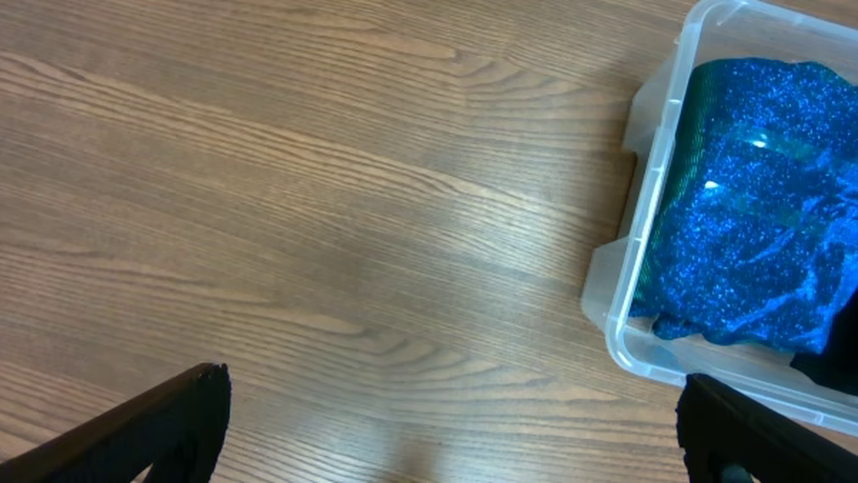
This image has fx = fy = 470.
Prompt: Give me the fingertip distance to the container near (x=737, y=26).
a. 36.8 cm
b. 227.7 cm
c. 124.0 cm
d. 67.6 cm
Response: a. 36.8 cm

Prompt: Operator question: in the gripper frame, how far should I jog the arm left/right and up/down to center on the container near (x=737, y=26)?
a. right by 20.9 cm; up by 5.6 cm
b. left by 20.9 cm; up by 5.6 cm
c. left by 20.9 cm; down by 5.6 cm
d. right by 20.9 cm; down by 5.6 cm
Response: a. right by 20.9 cm; up by 5.6 cm

